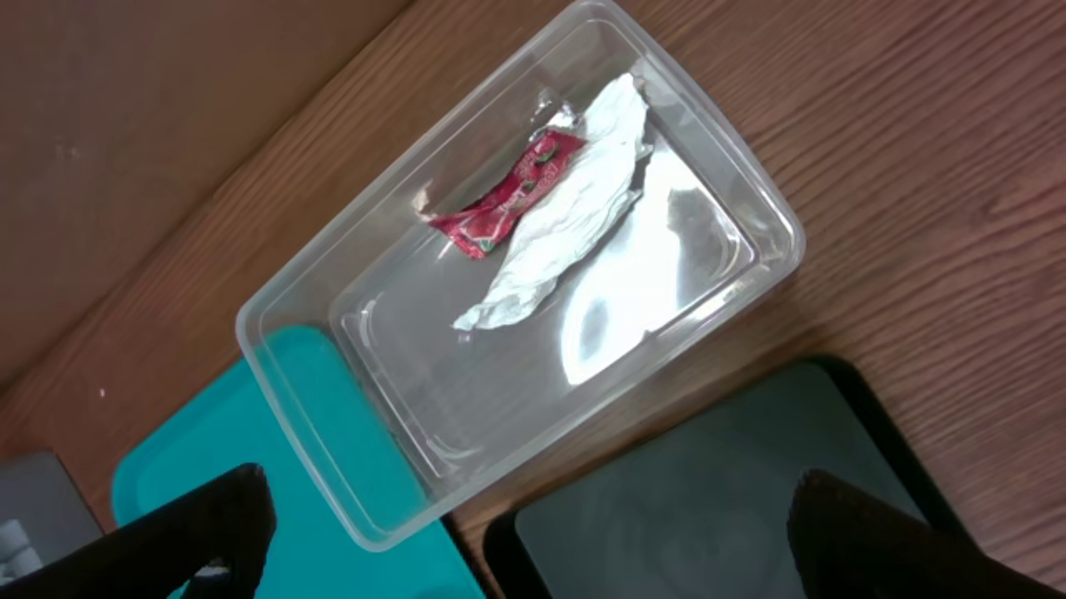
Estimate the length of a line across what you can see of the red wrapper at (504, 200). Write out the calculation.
Real span ≈ 11.6 cm
Endpoints: (453, 241), (582, 141)
Apparent span = √((582 - 453)² + (241 - 141)²) = 163 px
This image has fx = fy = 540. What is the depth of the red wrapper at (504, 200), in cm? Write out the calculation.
Distance from the camera = focal length · real span / apparent span = 540 · 11.6 / 163 = 38.4 cm
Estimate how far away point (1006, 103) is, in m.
0.324
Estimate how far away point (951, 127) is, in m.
0.333
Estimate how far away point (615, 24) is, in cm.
29.3
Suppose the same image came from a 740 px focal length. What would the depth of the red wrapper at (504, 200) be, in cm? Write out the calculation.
Distance from the camera = focal length · real span / apparent span = 740 · 11.6 / 163 = 52.7 cm
